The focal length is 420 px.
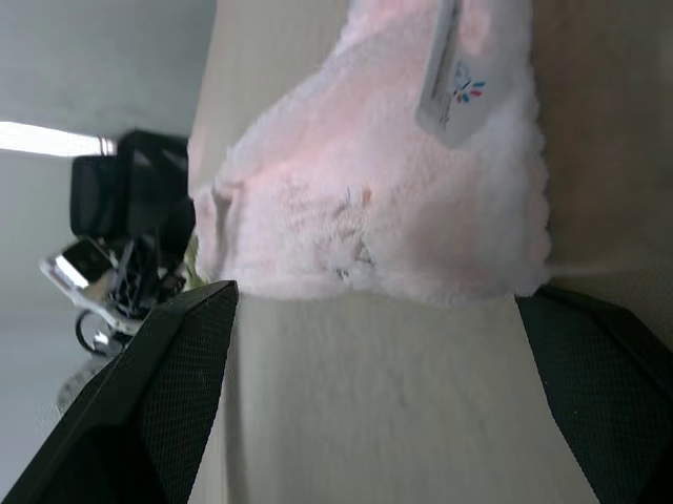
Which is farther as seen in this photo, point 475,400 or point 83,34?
point 83,34

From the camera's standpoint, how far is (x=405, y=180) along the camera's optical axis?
0.323 ft

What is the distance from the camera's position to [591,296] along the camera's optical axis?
0.086 metres

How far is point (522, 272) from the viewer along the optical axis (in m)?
0.081

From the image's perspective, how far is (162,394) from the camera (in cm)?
6.2

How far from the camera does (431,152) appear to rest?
0.091 meters

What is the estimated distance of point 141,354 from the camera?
0.210 feet

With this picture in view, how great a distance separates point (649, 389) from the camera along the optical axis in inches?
2.39

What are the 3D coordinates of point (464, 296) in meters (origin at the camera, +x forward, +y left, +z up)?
(0.092, -0.029, -0.010)

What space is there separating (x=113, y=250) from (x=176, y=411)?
0.399 m

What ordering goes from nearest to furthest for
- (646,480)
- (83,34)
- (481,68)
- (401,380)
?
(646,480), (481,68), (401,380), (83,34)

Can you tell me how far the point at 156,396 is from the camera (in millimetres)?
60

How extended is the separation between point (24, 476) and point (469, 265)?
80mm

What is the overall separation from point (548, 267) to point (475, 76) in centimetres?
4.4

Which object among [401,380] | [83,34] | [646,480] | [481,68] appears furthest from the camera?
[83,34]

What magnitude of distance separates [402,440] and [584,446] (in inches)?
3.18

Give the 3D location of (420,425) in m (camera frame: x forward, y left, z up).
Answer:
(0.138, -0.030, -0.058)

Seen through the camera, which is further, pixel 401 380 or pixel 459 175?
pixel 401 380

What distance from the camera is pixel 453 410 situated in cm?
12.1

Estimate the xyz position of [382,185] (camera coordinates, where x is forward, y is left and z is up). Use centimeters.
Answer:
(10.7, -1.3, 1.7)

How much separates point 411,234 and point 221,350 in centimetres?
5.0

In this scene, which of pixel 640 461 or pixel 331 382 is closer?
pixel 640 461

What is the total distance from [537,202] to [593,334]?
0.085ft
